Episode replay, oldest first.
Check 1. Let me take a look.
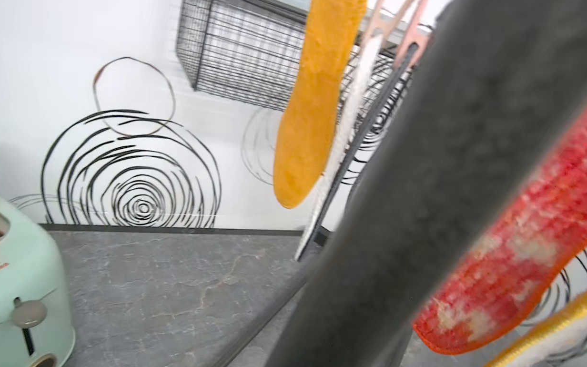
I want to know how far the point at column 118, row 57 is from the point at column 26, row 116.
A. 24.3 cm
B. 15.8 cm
B
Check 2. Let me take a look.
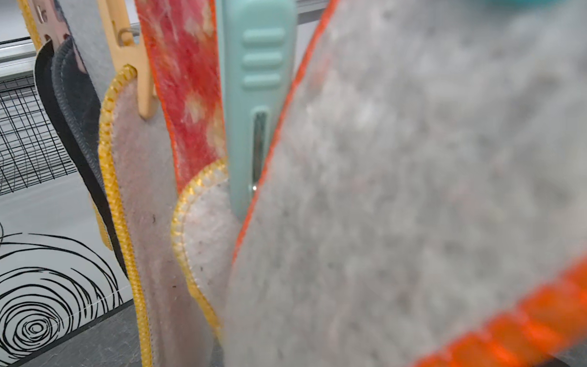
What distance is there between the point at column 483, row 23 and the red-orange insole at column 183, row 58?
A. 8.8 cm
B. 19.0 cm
A
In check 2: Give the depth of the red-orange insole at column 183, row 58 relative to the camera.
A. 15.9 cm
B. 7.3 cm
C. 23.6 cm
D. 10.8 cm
D
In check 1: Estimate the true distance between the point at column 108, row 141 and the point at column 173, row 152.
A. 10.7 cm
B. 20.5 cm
A
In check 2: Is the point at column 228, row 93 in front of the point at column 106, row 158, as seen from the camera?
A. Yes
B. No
A
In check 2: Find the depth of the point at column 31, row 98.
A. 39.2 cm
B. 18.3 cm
A
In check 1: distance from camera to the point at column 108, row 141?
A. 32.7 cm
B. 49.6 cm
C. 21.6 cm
B
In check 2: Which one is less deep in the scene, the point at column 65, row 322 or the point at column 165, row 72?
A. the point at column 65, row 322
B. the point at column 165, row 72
B
